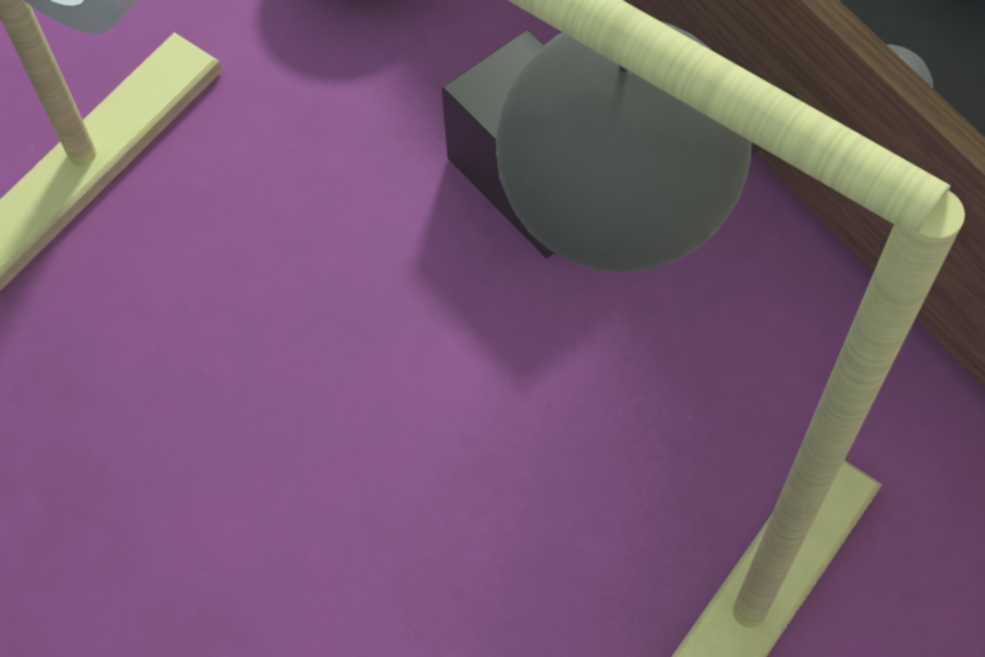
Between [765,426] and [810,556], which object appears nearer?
[810,556]

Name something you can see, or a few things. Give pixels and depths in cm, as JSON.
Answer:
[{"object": "ball", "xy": [613, 161], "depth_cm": 36.3}]

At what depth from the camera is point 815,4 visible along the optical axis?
1.952ft

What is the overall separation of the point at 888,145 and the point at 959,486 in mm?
151

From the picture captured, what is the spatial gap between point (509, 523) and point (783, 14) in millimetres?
240

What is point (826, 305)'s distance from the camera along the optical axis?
2.232ft

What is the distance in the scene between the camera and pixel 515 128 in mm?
378

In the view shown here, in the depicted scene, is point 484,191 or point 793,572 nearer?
point 793,572

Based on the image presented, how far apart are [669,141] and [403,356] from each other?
32.6cm

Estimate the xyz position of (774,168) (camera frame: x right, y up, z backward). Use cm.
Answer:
(13.0, 7.4, -69.3)

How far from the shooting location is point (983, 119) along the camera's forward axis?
2.311 feet

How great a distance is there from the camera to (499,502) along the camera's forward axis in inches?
25.23

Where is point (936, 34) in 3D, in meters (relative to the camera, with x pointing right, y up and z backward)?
(0.215, 0.142, -0.727)

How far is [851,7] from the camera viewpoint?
0.74 metres

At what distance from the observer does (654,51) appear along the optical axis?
34.5 cm

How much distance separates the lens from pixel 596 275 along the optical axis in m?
0.69

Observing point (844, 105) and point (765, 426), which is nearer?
point (844, 105)

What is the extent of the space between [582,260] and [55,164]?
1.308ft
